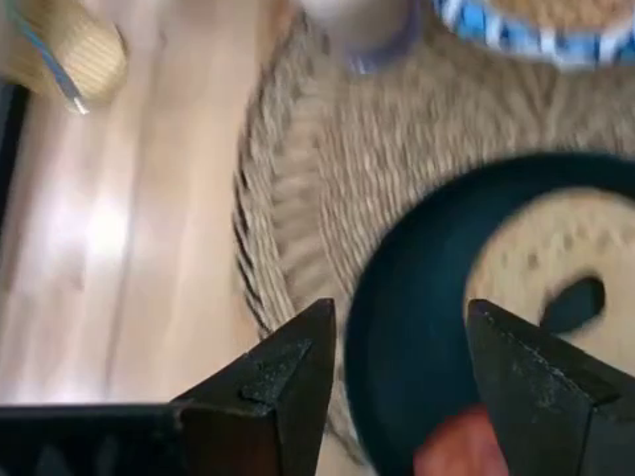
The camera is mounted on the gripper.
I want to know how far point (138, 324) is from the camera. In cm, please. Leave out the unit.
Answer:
31.9
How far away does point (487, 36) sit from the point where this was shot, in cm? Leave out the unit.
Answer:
20.2
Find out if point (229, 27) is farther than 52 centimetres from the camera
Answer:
nope
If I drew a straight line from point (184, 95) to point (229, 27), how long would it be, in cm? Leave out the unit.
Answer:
6.2
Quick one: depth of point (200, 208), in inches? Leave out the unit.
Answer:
12.3
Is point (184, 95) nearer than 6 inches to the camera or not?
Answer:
nope
